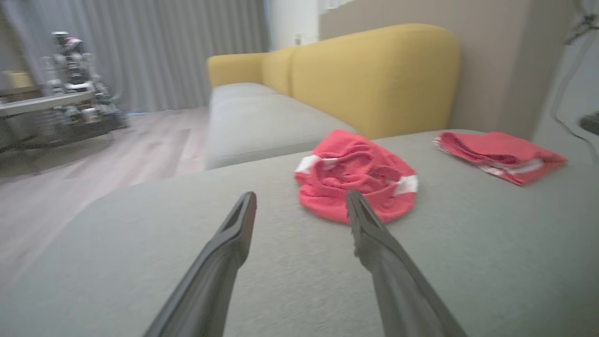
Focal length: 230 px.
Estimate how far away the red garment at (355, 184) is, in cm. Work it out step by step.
Actual size: about 17.3 cm
Edges: (305, 157), (406, 212)
Size in the image = sqrt((406 - 305)^2 + (212 - 157)^2) = 115 px
Depth = focal length * actual size / size in the image = 230 * 17.3 / 115 = 34.6 cm
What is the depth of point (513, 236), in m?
0.30
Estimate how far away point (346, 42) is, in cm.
97.4
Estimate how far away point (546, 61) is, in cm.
67.8
